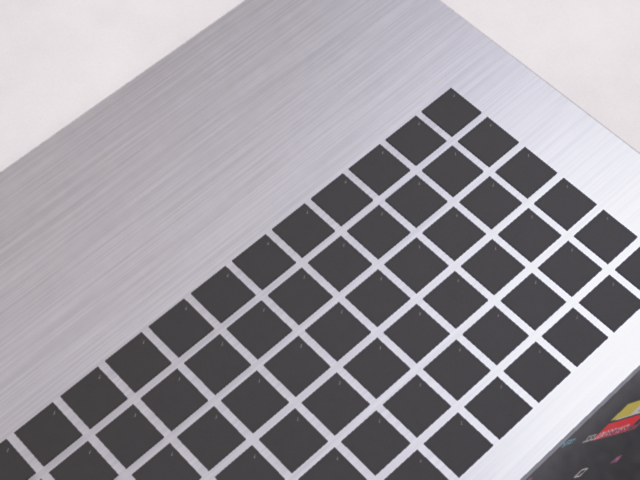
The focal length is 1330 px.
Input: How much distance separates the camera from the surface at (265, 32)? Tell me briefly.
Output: Around 525 mm.
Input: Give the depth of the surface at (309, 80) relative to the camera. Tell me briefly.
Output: Depth: 512 mm.
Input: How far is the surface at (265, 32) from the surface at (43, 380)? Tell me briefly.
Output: Approximately 166 mm.
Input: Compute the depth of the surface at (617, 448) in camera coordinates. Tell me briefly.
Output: 365 mm.
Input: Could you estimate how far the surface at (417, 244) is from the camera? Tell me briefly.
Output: Depth: 472 mm.
